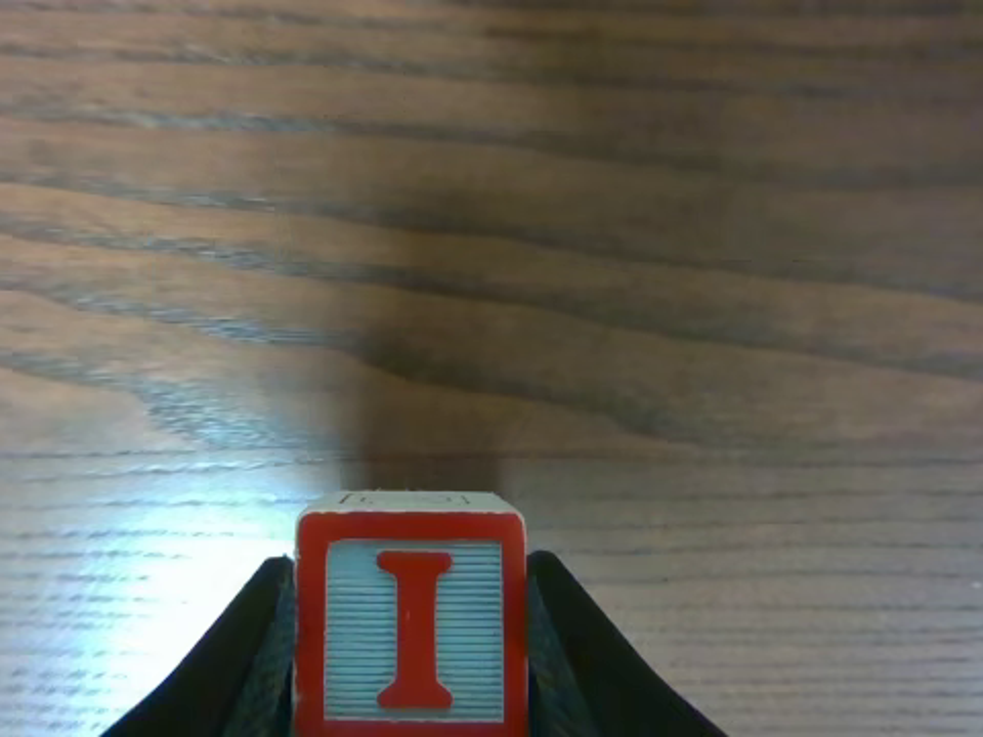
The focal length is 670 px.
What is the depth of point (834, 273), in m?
0.13
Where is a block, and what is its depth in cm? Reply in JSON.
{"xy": [412, 647], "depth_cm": 7.9}
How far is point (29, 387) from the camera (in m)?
0.13
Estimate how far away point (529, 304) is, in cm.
12.9
